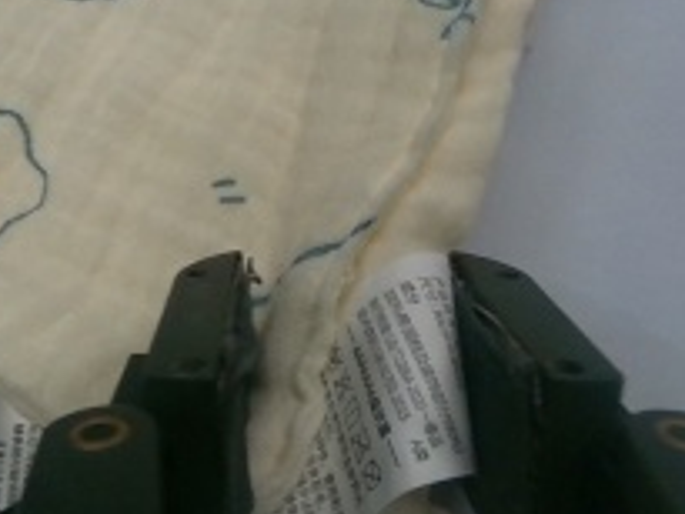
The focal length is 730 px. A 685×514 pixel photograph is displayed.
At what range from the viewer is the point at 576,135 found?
13.8cm

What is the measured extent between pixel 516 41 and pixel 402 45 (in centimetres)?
1.7

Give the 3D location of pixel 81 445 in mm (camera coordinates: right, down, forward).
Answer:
(-24, 17, 64)

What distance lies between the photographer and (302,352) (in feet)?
0.29

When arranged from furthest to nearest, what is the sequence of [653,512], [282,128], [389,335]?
[282,128]
[389,335]
[653,512]

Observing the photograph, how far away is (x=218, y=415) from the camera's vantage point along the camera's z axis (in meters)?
0.07

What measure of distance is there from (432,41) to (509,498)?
6.5 cm

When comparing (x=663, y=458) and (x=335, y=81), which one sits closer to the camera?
(x=663, y=458)

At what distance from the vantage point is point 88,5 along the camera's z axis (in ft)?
0.45

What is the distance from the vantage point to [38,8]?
13.6 centimetres

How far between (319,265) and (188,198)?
0.101 feet

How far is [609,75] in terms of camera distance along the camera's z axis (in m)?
0.14

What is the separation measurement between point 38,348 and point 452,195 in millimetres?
59

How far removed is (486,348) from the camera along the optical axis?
80 millimetres

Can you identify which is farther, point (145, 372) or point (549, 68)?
point (549, 68)

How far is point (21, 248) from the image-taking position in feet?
0.33

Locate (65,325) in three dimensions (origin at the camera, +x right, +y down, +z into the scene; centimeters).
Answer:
(-3.8, 0.9, 9.6)

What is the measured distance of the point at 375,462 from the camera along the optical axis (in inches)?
3.20

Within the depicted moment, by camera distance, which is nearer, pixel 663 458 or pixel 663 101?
pixel 663 458

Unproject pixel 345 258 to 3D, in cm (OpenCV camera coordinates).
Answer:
(0.0, 0.0, 9.3)

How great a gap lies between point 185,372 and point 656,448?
4.4cm

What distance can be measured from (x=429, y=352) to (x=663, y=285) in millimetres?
57

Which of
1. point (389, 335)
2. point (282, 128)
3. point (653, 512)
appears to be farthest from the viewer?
point (282, 128)
